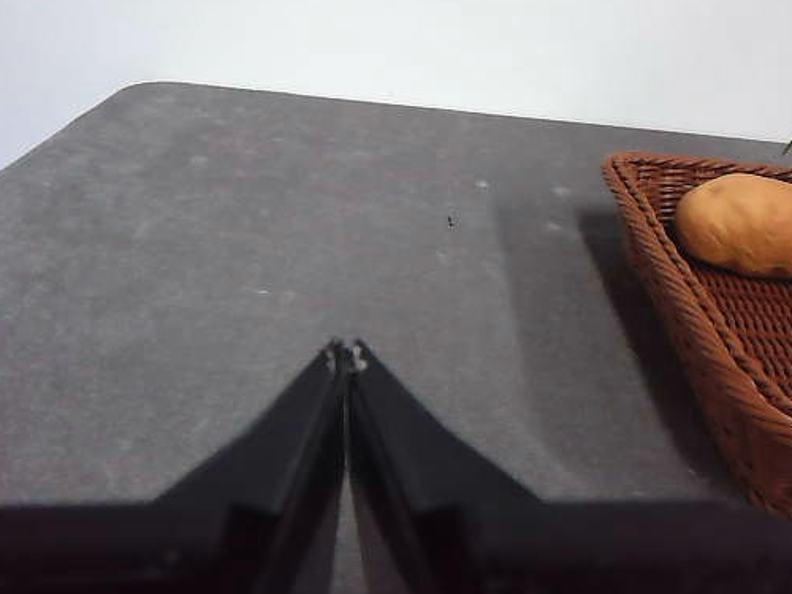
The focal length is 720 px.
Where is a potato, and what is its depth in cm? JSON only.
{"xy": [751, 225], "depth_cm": 43.2}
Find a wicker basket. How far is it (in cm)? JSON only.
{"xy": [734, 357], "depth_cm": 29.0}
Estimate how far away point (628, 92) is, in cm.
73.6
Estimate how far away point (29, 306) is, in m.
0.388
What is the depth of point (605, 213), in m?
0.556
